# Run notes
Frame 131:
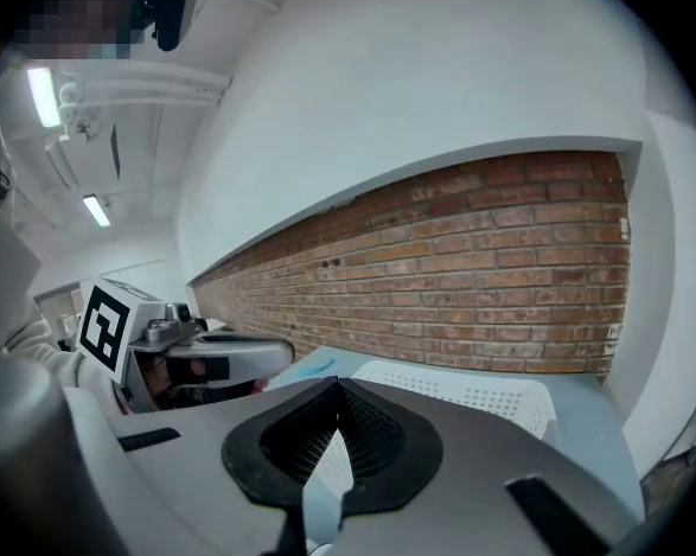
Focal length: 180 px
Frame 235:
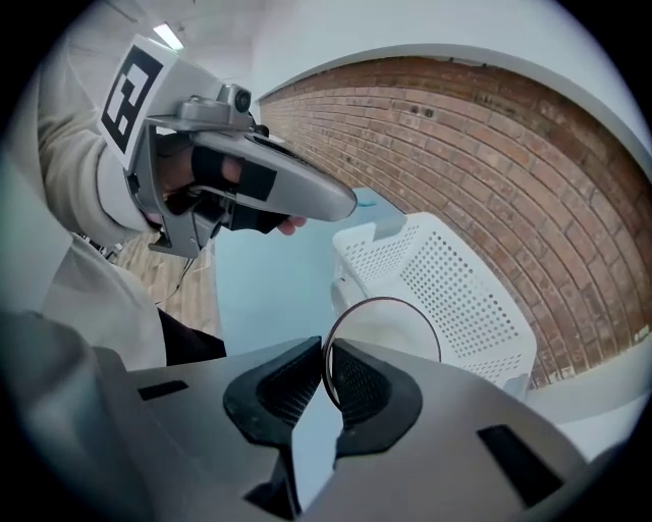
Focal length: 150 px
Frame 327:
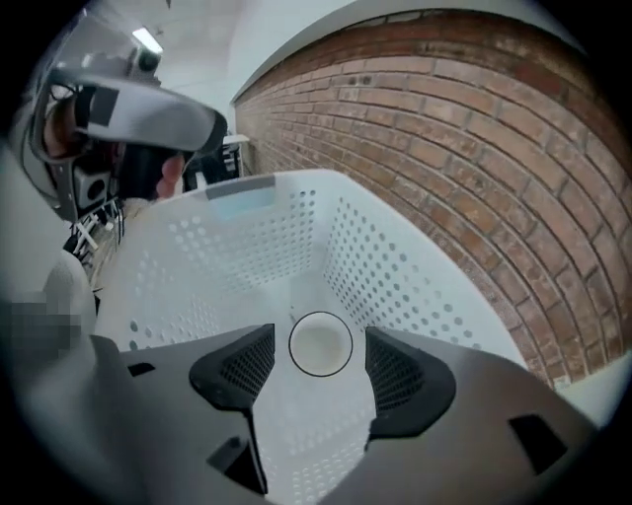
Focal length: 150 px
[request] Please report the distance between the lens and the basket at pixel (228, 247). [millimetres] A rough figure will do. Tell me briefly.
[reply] Around 189 mm.
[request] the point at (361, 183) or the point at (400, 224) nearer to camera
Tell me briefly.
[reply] The nearer one is the point at (400, 224).
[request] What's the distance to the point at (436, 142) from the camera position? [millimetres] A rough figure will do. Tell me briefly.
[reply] Its depth is about 251 mm.
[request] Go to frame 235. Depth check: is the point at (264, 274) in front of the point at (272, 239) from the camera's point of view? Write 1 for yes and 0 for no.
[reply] 1
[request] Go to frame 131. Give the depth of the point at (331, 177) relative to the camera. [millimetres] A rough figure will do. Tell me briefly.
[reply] Approximately 542 mm.
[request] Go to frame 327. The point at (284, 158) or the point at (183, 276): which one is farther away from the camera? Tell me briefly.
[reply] The point at (284, 158), it's more distant.
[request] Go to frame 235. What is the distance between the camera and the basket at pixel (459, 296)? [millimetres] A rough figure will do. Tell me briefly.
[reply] Around 266 mm.
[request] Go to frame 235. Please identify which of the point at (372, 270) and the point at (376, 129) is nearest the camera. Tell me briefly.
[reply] The point at (372, 270) is the nearer one.
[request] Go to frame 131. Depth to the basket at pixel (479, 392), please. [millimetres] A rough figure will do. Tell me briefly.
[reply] 247 mm, roughly.
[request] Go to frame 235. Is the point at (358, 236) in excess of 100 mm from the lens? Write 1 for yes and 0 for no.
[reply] 1
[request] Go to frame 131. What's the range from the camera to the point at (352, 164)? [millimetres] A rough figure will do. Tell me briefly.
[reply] Around 491 mm.
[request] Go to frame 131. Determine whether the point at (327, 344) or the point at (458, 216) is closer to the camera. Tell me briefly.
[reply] That's the point at (458, 216).
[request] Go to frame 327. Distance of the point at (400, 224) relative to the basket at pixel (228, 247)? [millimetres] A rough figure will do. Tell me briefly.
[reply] Roughly 211 mm in a straight line.
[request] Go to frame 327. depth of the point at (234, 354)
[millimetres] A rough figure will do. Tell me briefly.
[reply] Close to 52 mm.
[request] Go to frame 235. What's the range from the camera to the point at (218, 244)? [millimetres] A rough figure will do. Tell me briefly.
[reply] The camera is 454 mm from the point at (218, 244).
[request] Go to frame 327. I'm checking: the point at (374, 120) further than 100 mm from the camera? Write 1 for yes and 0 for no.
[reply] 1
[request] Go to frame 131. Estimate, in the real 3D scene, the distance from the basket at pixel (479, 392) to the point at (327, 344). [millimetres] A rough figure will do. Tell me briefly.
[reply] About 770 mm.
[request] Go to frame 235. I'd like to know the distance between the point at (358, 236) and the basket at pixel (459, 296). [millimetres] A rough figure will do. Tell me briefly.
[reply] 265 mm
